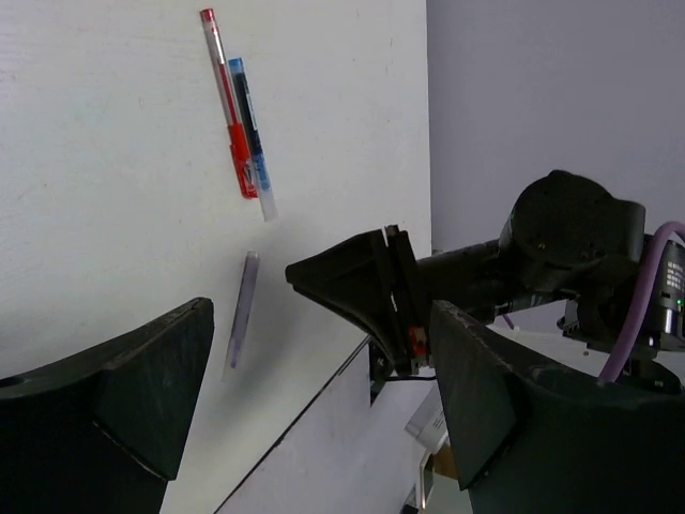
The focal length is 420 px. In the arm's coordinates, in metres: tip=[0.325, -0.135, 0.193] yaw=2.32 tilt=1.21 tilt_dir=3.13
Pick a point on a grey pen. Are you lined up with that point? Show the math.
Grey pen: at (243, 304)
Spot straight below the gripper: (45, 268)
Error right in the image: about 0.161 m
Error up in the image: about -0.054 m
Image right, in the arm's axes = (cos(yaw), sin(yaw)) = (cos(2.32), sin(2.32)) = (-0.681, 0.732)
Image up, in the arm's axes = (-sin(yaw), cos(yaw)) = (-0.732, -0.681)
Move = error right * image right + error up * image up = 0.161 * (-0.681, 0.732) + (-0.054) * (-0.732, -0.681) = (-0.070, 0.155) m
Target = tip + move = (0.325, -0.135) + (-0.070, 0.155) = (0.255, 0.020) m
Distance to move = sqrt((-0.070)^2 + 0.155^2) = 0.170 m
Lined up (within 0.02 m)? 0.170 >= 0.02, so no
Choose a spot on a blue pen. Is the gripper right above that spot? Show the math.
Blue pen: at (264, 193)
Spot straight below the gripper: (45, 268)
Error right in the image: about 0.192 m
Error up in the image: about 0.046 m
Image right, in the arm's axes = (cos(yaw), sin(yaw)) = (cos(2.32), sin(2.32)) = (-0.681, 0.732)
Image up, in the arm's axes = (-sin(yaw), cos(yaw)) = (-0.732, -0.681)
Move = error right * image right + error up * image up = 0.192 * (-0.681, 0.732) + 0.046 * (-0.732, -0.681) = (-0.164, 0.109) m
Target = tip + move = (0.325, -0.135) + (-0.164, 0.109) = (0.161, -0.026) m
Distance to move = sqrt((-0.164)^2 + 0.109^2) = 0.197 m
Lined up (within 0.02 m)? 0.197 >= 0.02, so no
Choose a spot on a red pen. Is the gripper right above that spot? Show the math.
Red pen: at (227, 91)
Spot straight below the gripper: (45, 268)
Error right in the image: about 0.140 m
Error up in the image: about 0.126 m
Image right, in the arm's axes = (cos(yaw), sin(yaw)) = (cos(2.32), sin(2.32)) = (-0.681, 0.732)
Image up, in the arm's axes = (-sin(yaw), cos(yaw)) = (-0.732, -0.681)
Move = error right * image right + error up * image up = 0.140 * (-0.681, 0.732) + 0.126 * (-0.732, -0.681) = (-0.188, 0.017) m
Target = tip + move = (0.325, -0.135) + (-0.188, 0.017) = (0.137, -0.118) m
Distance to move = sqrt((-0.188)^2 + 0.017^2) = 0.189 m
Lined up (within 0.02 m)? 0.189 >= 0.02, so no
